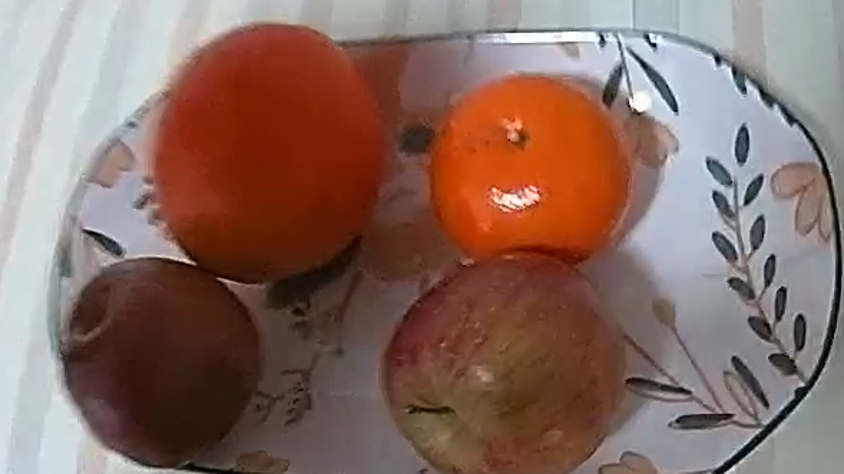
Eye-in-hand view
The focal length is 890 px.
In this photo, which edge of the paler apple at 506,368 faces toward the dark red apple at 162,361: right or left?
left
To make the mandarin at 530,168 bump the dark red apple at 162,361 by a sideways shove, should the shove go rightward or leftward, as the camera sees it?
leftward
